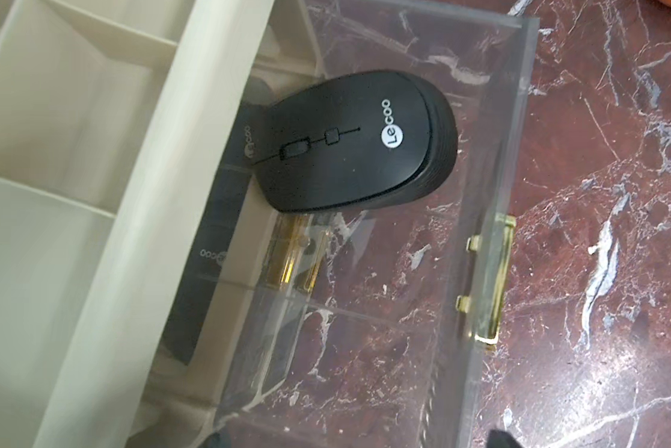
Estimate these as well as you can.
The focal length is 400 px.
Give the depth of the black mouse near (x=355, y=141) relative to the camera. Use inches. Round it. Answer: About 7in.
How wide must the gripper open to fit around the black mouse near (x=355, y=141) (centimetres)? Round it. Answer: About 6cm.
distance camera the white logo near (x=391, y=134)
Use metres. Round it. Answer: About 0.18m.
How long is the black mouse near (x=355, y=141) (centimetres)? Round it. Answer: About 10cm.
